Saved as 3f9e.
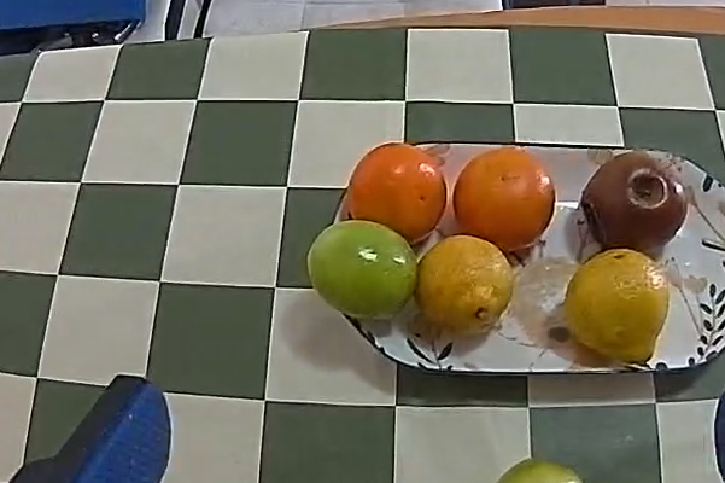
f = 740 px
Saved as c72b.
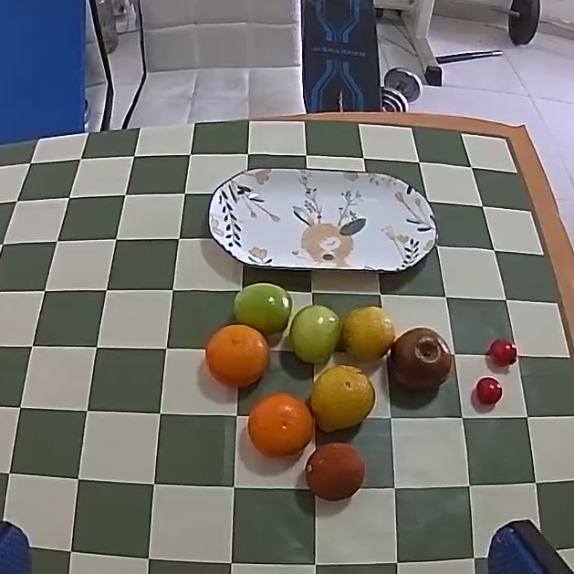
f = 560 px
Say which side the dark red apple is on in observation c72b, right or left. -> right
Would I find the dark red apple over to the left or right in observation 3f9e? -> right
